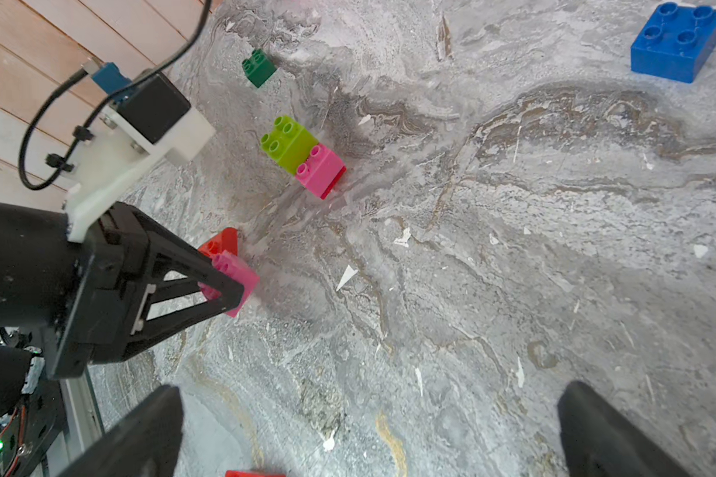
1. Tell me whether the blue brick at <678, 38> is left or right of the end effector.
Right!
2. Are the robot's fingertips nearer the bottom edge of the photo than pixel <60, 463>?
No.
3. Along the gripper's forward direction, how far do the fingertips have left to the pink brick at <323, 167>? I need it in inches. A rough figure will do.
Roughly 8 in.
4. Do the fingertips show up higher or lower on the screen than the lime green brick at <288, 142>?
In the photo, the fingertips appear lower than the lime green brick at <288, 142>.
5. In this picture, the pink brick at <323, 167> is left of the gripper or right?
Left, no doubt.
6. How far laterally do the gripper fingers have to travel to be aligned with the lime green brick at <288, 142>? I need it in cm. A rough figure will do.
7 cm left, more or less.
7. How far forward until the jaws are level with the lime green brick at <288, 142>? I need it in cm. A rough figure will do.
Roughly 21 cm ahead of the tips.
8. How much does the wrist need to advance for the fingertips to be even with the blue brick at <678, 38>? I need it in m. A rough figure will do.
Approx. 0.16 m.
